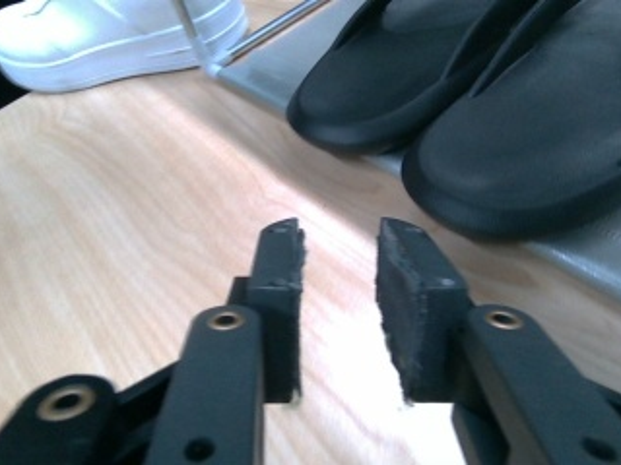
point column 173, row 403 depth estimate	5 cm
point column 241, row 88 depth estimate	33 cm
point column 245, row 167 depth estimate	28 cm
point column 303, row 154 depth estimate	27 cm
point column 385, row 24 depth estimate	28 cm
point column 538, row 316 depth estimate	18 cm
